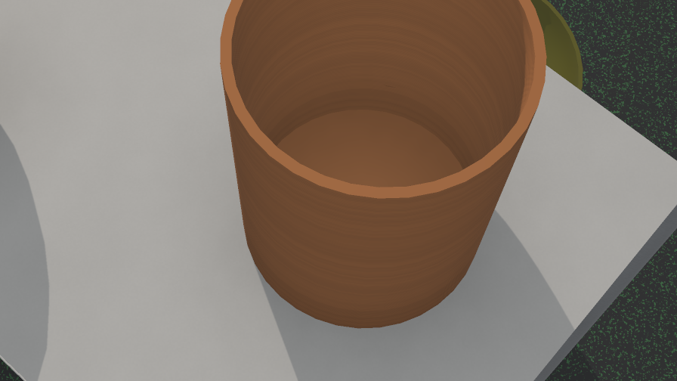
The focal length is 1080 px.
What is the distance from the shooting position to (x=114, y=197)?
0.388 metres

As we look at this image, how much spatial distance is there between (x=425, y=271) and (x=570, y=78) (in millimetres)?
472

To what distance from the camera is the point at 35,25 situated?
0.416 meters

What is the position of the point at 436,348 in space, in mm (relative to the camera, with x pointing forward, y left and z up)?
(369, -34, -54)

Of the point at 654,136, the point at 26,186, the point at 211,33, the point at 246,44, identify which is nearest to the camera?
the point at 246,44

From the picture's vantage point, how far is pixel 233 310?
0.373 meters

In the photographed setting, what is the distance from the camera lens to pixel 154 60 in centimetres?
41.1

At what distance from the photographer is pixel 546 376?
0.659 m

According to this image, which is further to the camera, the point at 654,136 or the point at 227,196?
the point at 654,136

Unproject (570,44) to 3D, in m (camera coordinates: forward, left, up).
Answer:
(0.765, -0.165, 0.104)

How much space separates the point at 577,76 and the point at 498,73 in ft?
1.470

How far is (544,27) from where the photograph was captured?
0.786 meters

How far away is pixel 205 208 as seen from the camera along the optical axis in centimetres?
38.8

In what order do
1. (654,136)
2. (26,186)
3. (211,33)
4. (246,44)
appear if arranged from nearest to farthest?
(246,44), (26,186), (211,33), (654,136)

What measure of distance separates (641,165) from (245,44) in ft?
0.558

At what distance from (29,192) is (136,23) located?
0.079 metres

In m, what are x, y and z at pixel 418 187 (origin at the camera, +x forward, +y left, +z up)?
(0.267, -0.020, 0.001)

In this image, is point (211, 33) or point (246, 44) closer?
point (246, 44)

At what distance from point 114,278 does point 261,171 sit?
0.370 feet

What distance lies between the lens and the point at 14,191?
1.273ft

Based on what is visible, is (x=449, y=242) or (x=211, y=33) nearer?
(x=449, y=242)

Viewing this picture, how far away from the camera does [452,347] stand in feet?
1.213
